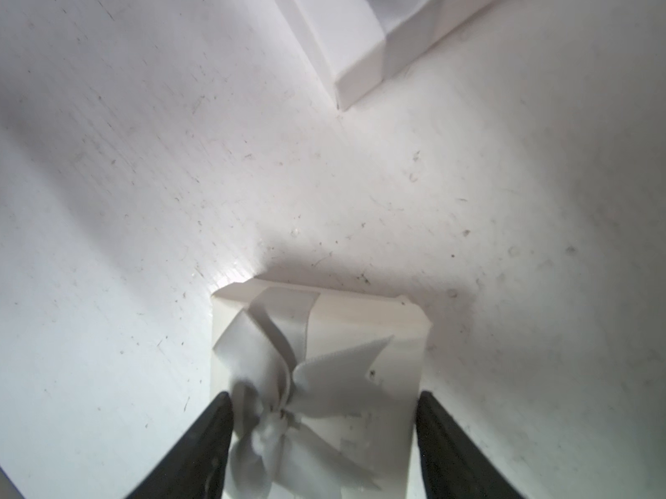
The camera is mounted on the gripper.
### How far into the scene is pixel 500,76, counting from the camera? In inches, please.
I'd estimate 4.4 inches.

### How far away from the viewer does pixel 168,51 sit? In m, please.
Depth: 0.123 metres.

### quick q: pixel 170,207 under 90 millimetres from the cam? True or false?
False.

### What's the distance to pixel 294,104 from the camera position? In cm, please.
About 11.9 centimetres.

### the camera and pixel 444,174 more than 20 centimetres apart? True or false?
False.

